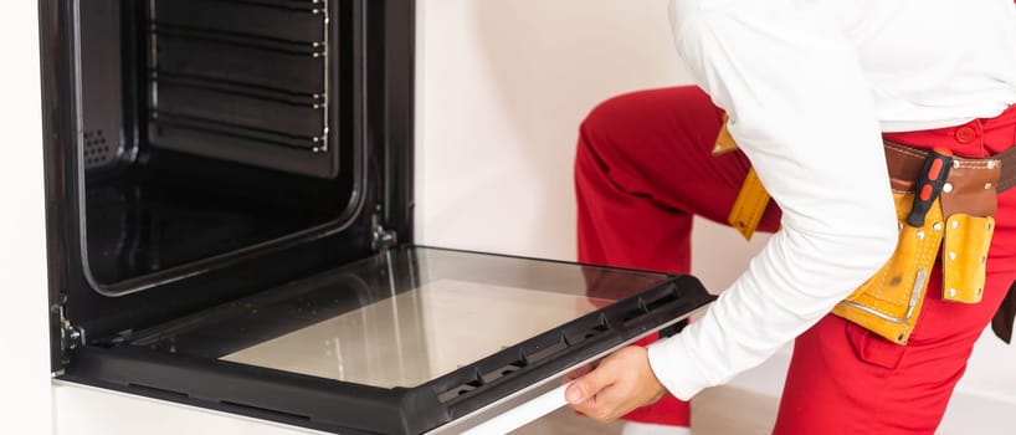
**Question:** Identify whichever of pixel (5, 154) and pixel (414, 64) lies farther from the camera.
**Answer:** Pixel (414, 64)

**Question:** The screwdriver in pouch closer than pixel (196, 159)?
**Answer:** Yes

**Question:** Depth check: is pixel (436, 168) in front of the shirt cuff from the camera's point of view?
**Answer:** No

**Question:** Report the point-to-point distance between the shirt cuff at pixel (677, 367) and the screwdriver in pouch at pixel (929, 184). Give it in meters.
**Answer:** 0.37 meters

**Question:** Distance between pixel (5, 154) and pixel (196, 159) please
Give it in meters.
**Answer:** 0.87 meters

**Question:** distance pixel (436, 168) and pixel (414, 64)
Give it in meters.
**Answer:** 0.16 meters

